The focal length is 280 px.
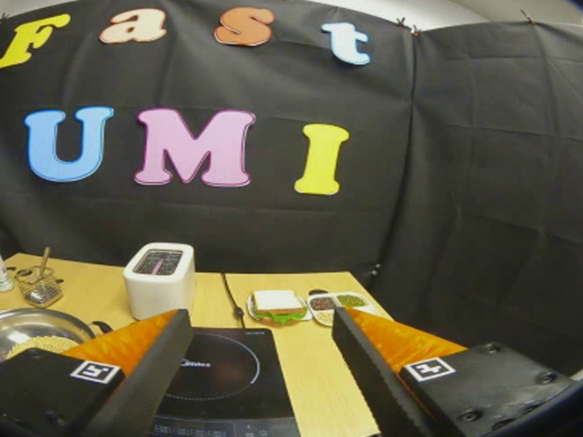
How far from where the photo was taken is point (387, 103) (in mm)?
953

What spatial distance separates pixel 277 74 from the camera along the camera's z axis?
823mm

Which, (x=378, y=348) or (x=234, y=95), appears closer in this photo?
(x=378, y=348)

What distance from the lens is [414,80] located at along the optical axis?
0.952m

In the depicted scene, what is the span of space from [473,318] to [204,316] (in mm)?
839

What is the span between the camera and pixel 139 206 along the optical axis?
0.826 m

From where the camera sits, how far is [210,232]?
35.91 inches

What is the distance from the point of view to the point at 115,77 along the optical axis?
0.652 metres

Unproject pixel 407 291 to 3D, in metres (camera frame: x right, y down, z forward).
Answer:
(0.467, 0.321, 0.965)

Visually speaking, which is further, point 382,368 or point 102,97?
point 102,97

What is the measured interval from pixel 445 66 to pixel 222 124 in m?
0.959

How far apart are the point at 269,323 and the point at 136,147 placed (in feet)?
2.416

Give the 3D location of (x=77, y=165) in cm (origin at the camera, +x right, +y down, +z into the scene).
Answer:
(-72.7, -21.3, 69.9)

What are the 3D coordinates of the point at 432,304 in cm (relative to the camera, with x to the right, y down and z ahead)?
(53.1, 35.6, 85.2)

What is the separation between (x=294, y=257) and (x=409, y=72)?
3.427 feet

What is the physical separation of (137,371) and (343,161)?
97.5cm

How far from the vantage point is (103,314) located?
497mm

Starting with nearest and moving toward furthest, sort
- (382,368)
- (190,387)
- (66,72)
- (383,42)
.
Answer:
(382,368) → (190,387) → (66,72) → (383,42)

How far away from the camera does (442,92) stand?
2.725 ft

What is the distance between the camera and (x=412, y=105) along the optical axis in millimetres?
984

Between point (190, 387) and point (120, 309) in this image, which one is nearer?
point (190, 387)

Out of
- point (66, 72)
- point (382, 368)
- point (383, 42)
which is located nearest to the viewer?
point (382, 368)

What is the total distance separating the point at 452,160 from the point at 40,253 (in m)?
1.626
